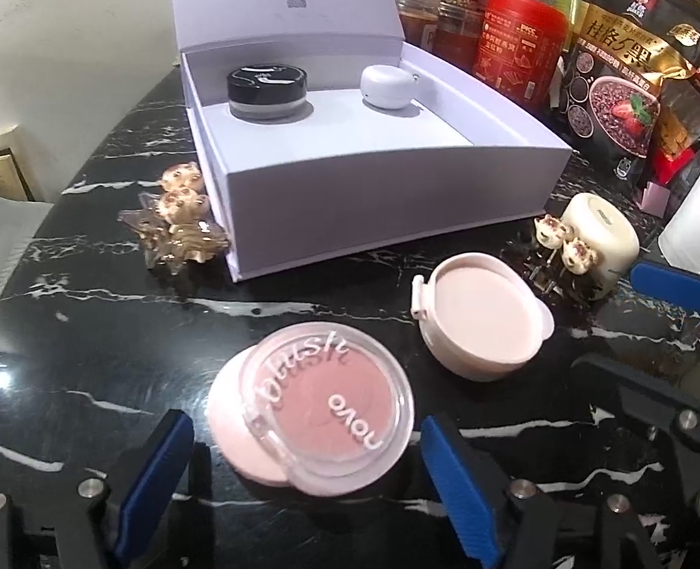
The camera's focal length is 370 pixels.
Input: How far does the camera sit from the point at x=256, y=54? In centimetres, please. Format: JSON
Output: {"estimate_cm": 27.0}
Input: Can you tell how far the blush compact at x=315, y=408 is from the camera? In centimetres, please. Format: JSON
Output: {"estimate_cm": 10.2}
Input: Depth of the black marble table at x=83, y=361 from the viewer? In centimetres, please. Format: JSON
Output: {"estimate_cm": 12.7}
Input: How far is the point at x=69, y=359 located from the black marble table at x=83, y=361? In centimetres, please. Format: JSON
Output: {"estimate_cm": 0.9}
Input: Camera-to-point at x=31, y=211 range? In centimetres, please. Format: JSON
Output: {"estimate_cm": 54.3}
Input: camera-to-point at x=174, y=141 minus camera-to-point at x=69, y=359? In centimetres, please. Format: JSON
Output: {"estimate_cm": 11.9}
